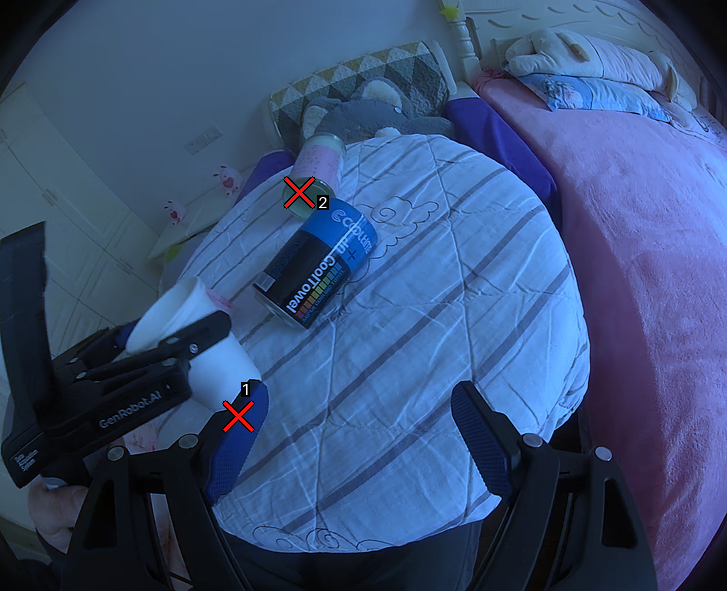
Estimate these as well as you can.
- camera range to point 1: 8.5 centimetres
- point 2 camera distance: 30.1 centimetres
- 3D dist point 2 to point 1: 27.9 centimetres
